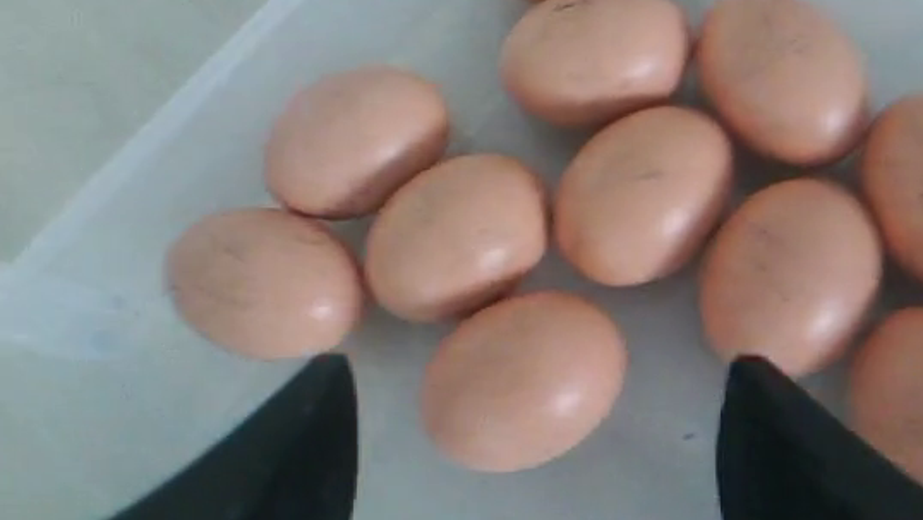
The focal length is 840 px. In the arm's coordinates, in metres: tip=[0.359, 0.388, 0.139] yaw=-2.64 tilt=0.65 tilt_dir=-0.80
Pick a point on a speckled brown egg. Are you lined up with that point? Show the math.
Speckled brown egg: pixel (265, 284)
Spot straight below the gripper: (612, 415)
Error right in the image ~ -0.092 m
Error up in the image ~ 0.033 m
Image right, in the arm's axes = (cos(yaw), sin(yaw)) = (cos(-2.64), sin(-2.64)) = (-0.877, -0.481)
Image up, in the arm's axes = (-sin(yaw), cos(yaw)) = (0.481, -0.877)
Move = error right * image right + error up * image up = -0.092 * (-0.877, -0.481) + 0.033 * (0.481, -0.877) = (0.097, 0.015) m
New position = tip + move = (0.359, 0.388) + (0.097, 0.015) = (0.456, 0.403) m
Length of the move = sqrt(0.097**2 + 0.015**2) = 0.098 m
Lined up (within 0.02 m)? 0.098 >= 0.02, so no
